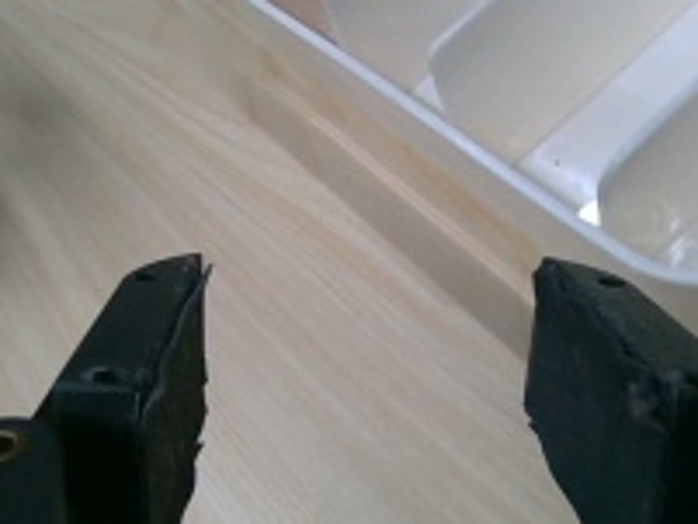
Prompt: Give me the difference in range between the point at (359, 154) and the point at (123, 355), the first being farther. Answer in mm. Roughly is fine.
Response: 187

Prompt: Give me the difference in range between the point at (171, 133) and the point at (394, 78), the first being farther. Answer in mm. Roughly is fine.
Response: 48

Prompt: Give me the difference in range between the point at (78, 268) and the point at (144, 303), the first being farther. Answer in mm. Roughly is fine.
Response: 196

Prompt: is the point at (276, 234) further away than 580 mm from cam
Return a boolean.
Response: False

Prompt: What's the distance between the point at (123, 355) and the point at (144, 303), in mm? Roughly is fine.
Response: 13

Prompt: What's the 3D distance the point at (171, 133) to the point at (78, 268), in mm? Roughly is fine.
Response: 65

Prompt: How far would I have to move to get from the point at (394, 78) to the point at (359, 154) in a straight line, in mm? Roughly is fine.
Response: 28

